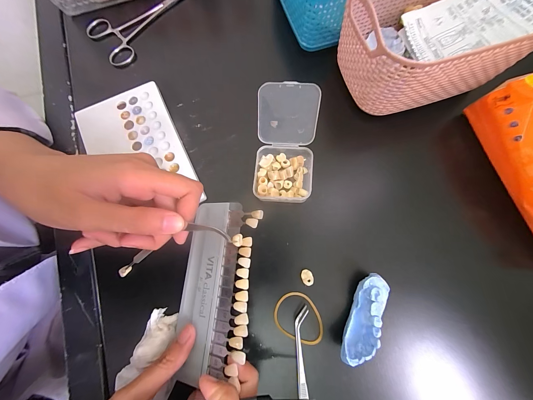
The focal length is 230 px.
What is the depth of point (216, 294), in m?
0.191
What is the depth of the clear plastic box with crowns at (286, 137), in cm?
21.1
